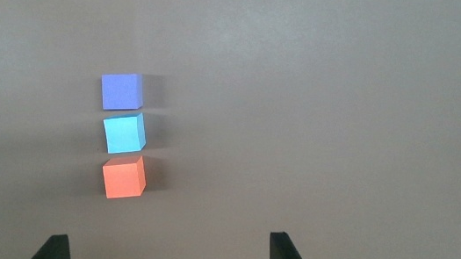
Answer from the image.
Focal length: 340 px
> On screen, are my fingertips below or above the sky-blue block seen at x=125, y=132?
below
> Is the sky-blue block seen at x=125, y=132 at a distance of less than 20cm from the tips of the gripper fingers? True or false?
false
